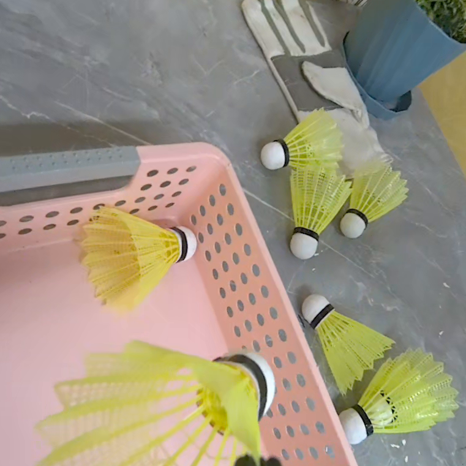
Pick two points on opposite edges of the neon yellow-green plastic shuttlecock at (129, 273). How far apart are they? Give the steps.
Physical size ≈ 6.1 cm
Opposite edges: (120, 309), (144, 220)
Apparent size = √((144 - 120)² + (309 - 220)²) = 92 px
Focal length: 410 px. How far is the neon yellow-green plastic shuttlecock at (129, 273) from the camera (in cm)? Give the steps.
Distance = focal length · physical size / apparent size = 410 · 6.1 / 92 = 27.2 cm
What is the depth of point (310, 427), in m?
0.275
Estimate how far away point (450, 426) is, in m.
0.430
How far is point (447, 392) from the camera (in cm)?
35.8
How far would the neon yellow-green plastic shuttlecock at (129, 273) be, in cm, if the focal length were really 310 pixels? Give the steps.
Distance = focal length · physical size / apparent size = 310 · 6.1 / 92 = 20.6 cm
